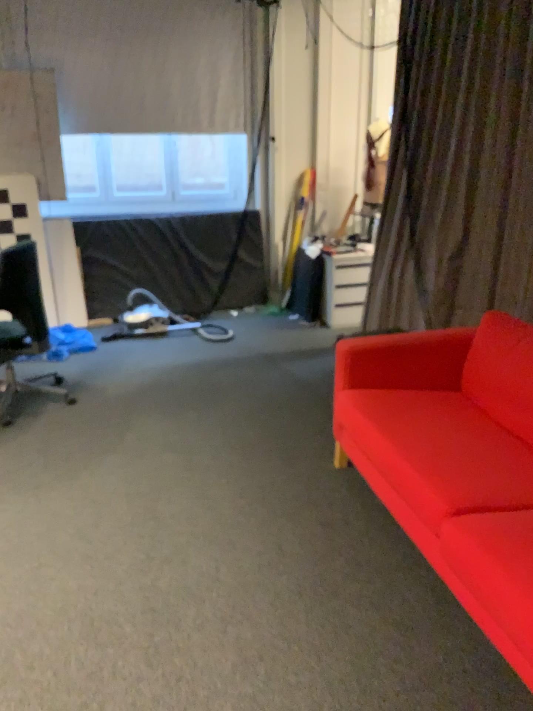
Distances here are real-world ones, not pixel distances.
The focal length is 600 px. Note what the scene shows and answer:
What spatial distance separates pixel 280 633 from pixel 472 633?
23.9 inches

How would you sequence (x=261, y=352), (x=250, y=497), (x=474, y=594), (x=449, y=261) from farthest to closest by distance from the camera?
(x=261, y=352)
(x=449, y=261)
(x=250, y=497)
(x=474, y=594)

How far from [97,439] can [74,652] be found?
1.43 m

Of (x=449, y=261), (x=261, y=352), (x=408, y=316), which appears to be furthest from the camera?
(x=261, y=352)

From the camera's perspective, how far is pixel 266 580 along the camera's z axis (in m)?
2.14

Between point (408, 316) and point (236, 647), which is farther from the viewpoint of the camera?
point (408, 316)

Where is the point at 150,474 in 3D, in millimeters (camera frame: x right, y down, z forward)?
(-543, 598, 2820)

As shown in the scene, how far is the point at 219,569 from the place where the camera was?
7.21 feet

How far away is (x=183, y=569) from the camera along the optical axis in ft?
7.21

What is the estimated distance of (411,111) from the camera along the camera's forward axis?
371 cm

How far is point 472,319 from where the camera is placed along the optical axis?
340 centimetres

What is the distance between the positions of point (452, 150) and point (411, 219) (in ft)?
1.65

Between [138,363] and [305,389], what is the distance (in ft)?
4.05

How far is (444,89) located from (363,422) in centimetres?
213

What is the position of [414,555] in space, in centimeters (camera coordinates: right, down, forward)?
(56, 78, 225)

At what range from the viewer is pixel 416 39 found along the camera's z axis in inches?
144

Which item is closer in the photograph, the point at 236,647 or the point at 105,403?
the point at 236,647

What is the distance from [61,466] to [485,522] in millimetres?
1984

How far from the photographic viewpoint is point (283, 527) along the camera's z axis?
2430 millimetres

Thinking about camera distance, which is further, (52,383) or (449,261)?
(52,383)

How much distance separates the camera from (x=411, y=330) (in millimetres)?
3744

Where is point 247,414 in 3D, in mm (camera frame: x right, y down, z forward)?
(-105, 380, 3449)

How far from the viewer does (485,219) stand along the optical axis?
3229 millimetres
